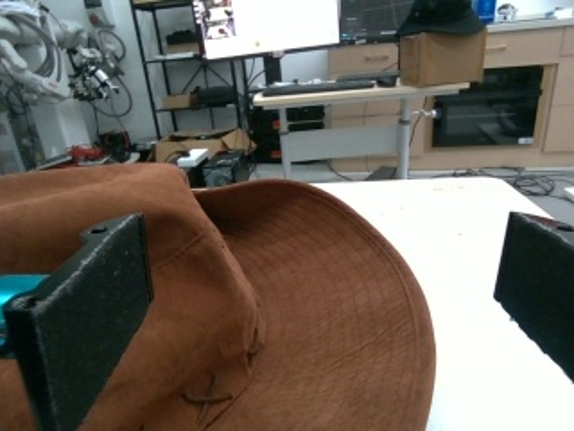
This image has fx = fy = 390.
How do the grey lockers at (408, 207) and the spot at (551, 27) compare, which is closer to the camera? Grey lockers not visible.
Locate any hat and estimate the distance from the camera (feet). (171, 270), 0.5 feet
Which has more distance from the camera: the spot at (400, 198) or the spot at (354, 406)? spot at (400, 198)
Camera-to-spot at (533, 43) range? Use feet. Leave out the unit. 7.5
